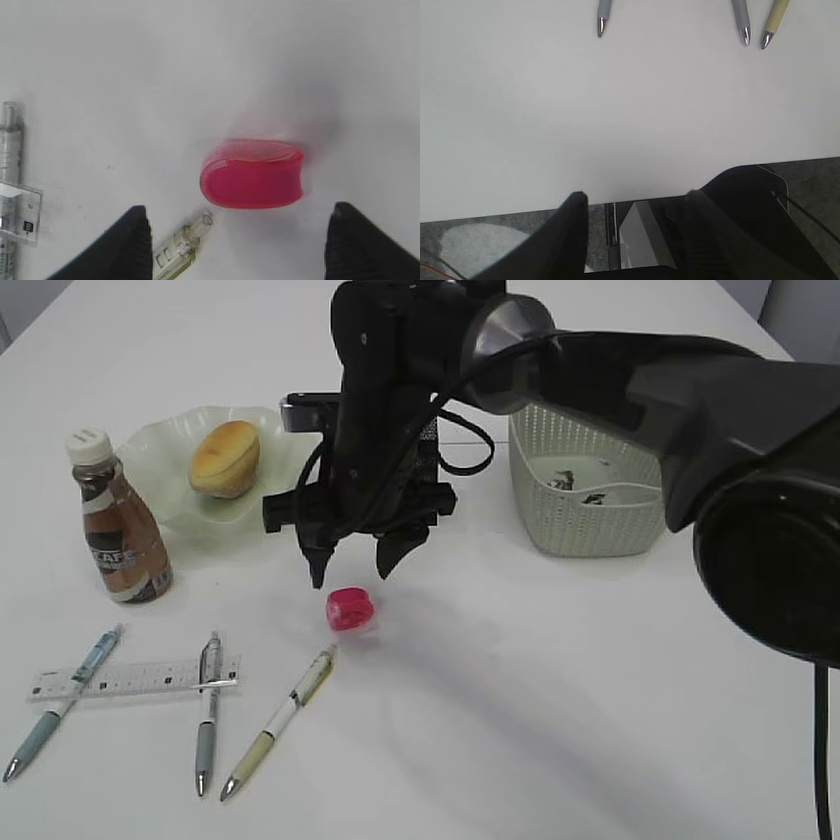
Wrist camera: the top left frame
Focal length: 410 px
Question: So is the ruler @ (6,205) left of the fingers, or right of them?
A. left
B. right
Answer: A

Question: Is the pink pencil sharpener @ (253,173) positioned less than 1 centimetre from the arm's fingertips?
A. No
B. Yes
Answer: A

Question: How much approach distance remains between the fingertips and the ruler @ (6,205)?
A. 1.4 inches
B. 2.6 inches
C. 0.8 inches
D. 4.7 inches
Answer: B

